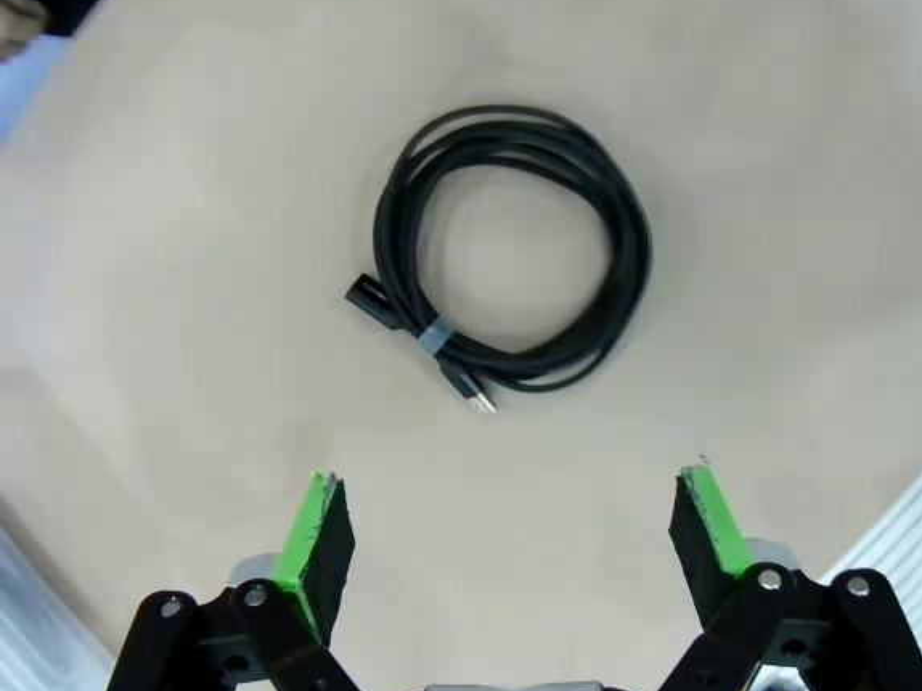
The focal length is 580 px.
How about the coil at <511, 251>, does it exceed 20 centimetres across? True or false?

False.

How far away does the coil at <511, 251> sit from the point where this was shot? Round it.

Roughly 29 centimetres from the viewpoint.

